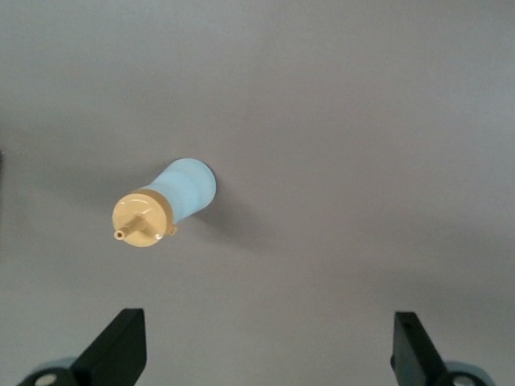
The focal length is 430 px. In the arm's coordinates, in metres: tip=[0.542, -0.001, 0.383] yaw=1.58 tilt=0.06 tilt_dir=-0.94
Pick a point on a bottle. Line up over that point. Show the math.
Bottle: at (148, 214)
Spot straight below the gripper: (305, 166)
Gap right in the image: about -0.140 m
Gap up in the image: about -0.020 m
Image right, in the arm's axes = (cos(yaw), sin(yaw)) = (cos(1.58), sin(1.58)) = (-0.009, 1.000)
Image up, in the arm's axes = (-sin(yaw), cos(yaw)) = (-1.000, -0.009)
Move = gap right * image right + gap up * image up = -0.140 * (-0.009, 1.000) + (-0.020) * (-1.000, -0.009) = (0.021, -0.140) m
Goal = tip + move = (0.542, -0.001) + (0.021, -0.140) = (0.563, -0.141) m
Distance to move = sqrt(0.021^2 + (-0.140)^2) = 0.142 m
Lined up to begin with (within 0.02 m)? 0.142 >= 0.02, so no
